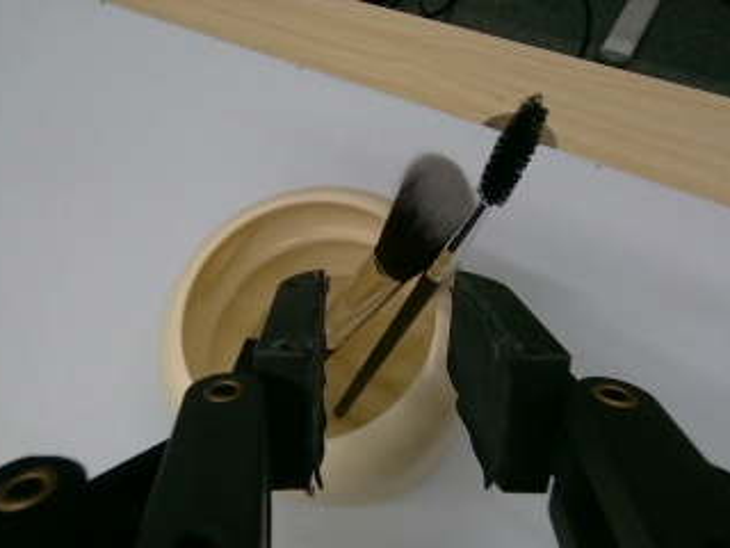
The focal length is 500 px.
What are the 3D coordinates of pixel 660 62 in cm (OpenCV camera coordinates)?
(65.5, -46.9, 113.1)

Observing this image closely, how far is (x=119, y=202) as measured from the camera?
0.985 ft

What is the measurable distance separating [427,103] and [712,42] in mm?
1160

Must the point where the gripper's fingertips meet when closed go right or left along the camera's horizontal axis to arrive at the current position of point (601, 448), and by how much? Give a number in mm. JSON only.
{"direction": "right", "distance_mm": 26}

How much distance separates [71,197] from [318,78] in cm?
17.8

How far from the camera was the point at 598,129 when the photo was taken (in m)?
0.311

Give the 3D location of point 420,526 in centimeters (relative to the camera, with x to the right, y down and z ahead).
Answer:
(2.3, 10.5, 20.6)

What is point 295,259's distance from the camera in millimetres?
183

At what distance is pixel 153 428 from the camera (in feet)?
0.773

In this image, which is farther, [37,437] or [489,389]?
[37,437]

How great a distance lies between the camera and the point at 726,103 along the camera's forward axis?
309mm

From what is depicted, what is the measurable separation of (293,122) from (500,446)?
274 millimetres

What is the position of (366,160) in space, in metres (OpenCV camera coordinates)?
(0.000, -0.066, 0.292)

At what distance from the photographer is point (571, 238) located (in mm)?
257

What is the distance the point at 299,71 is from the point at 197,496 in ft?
1.067

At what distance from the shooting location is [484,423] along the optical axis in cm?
8.5

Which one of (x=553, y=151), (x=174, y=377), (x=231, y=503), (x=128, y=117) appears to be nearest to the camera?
(x=231, y=503)

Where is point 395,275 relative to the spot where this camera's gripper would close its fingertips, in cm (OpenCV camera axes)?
(0.6, -0.8, 3.0)

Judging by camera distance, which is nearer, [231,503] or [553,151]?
[231,503]

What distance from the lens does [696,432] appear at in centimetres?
21.3

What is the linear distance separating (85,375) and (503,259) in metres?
0.225

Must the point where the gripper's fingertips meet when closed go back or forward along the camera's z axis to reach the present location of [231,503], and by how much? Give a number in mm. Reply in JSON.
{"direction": "back", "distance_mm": 61}

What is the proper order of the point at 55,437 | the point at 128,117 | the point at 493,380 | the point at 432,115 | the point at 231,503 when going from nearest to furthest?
the point at 231,503, the point at 493,380, the point at 55,437, the point at 432,115, the point at 128,117

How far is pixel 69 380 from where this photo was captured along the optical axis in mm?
251

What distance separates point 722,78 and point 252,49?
113.9cm

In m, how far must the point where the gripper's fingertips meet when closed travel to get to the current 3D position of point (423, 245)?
0.029

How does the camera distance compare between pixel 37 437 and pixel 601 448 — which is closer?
pixel 601 448
